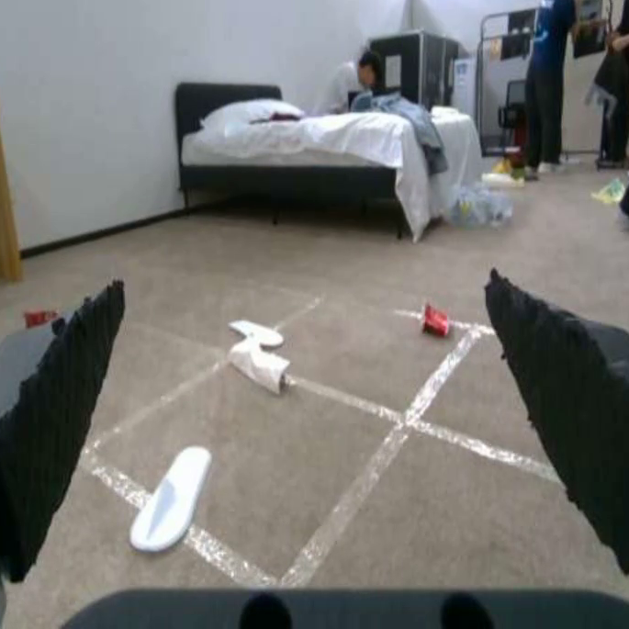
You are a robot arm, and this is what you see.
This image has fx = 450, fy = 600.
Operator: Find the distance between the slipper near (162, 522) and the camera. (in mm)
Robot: 861 mm
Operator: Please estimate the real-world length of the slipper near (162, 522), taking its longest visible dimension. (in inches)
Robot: 9.9 in
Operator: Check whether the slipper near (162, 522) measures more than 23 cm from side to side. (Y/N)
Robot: N
